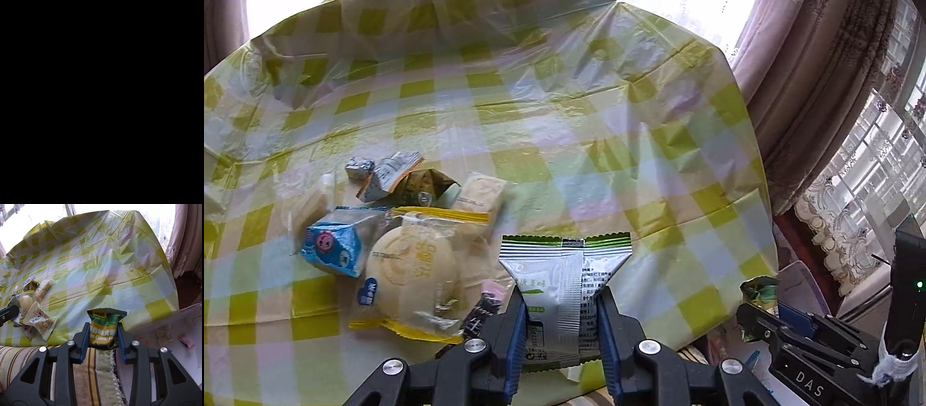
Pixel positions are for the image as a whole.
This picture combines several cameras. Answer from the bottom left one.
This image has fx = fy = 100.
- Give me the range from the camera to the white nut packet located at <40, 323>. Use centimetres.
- It's about 18.0 centimetres away.
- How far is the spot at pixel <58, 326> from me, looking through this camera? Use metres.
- Looks like 0.195 metres.
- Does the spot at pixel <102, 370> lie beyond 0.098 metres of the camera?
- Yes
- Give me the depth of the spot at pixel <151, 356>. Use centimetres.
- Estimated at 6.5 centimetres.
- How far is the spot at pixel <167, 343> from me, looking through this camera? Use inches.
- 9.5 inches.
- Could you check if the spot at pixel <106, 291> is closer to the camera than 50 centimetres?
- Yes
